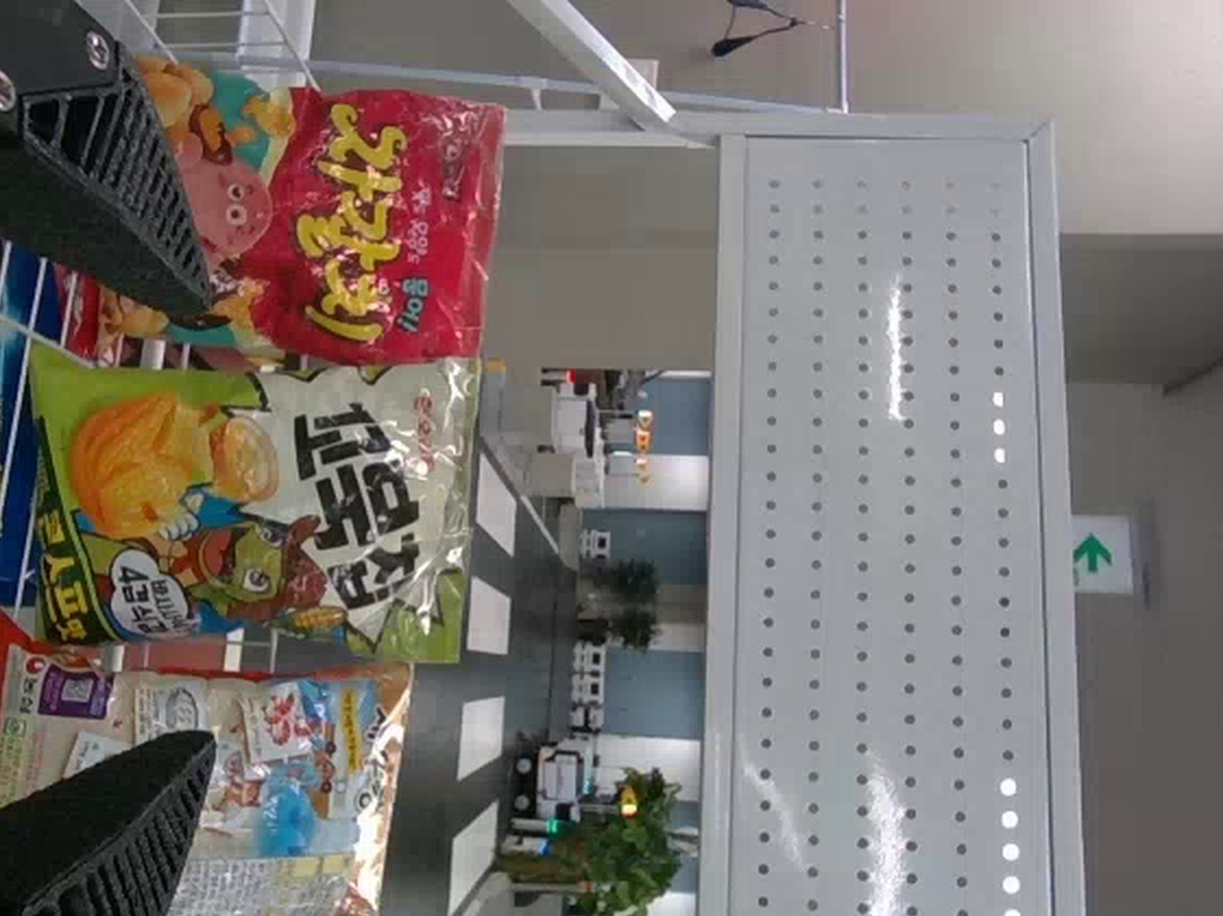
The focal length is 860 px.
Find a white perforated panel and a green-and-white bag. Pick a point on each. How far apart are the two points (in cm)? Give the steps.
White perforated panel: at (890, 589), depth ≈ 45.5 cm
Green-and-white bag: at (258, 513), depth ≈ 42.8 cm
Gap across the image ≈ 32.8 cm
Depth gap = 45.5 − 42.8 = 2.7 cm
Total distance = √(gap across the image² + depth gap²) = √(32.8² + 2.7²) = 32.9 cm
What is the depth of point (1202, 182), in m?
1.64
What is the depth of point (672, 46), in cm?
182.7
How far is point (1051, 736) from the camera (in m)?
0.44
